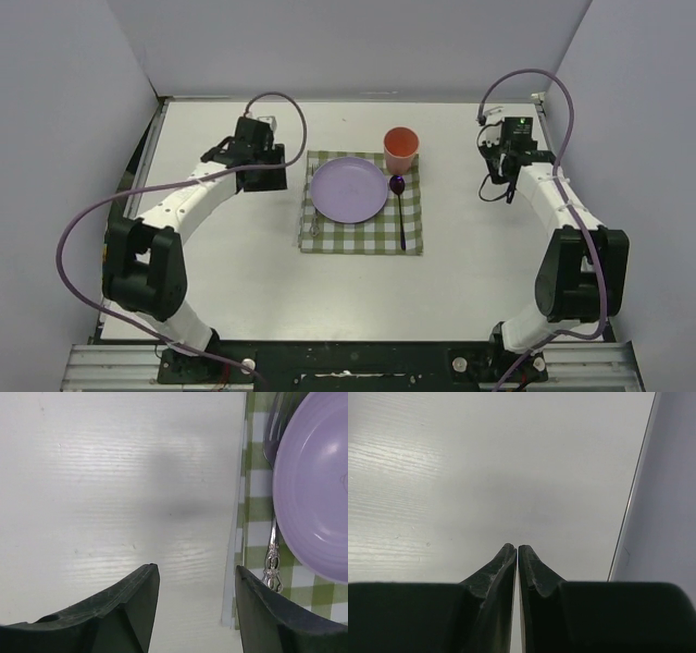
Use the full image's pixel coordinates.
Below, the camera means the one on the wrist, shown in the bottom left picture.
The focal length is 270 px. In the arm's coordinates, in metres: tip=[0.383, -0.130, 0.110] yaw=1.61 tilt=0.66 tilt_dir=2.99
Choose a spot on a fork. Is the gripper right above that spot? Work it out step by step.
Fork: at (274, 537)
Where the gripper would land: (184, 532)
Offset right in the image ≈ 0.088 m
Offset up in the image ≈ -0.008 m
Image right, in the arm's axes = (cos(yaw), sin(yaw)) = (cos(1.61), sin(1.61)) = (-0.039, 0.999)
Image up, in the arm's axes = (-sin(yaw), cos(yaw)) = (-0.999, -0.039)
Move = offset right × image right + offset up × image up = 0.088 × (-0.039, 0.999) + (-0.008) × (-0.999, -0.039) = (0.005, 0.088) m
Goal = tip + move = (0.383, -0.130) + (0.005, 0.088) = (0.388, -0.042) m
Length of the move = √(0.005² + 0.088²) = 0.088 m
Lined up (within 0.02 m)? 0.088 ≥ 0.02, so no
